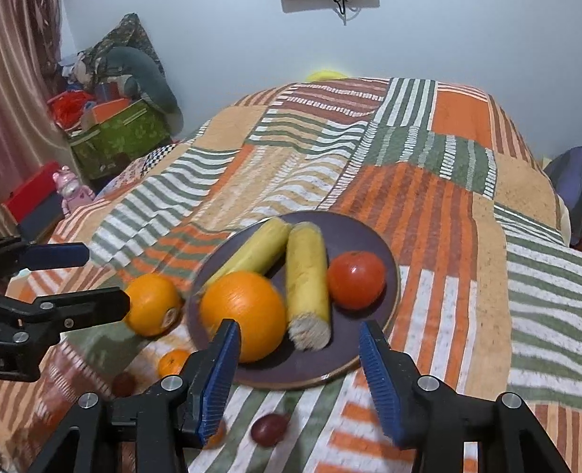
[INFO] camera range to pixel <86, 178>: 1.44 m
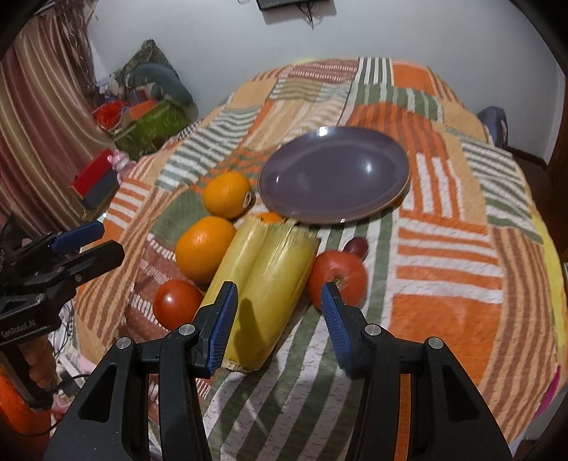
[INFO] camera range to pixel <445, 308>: 0.13 m
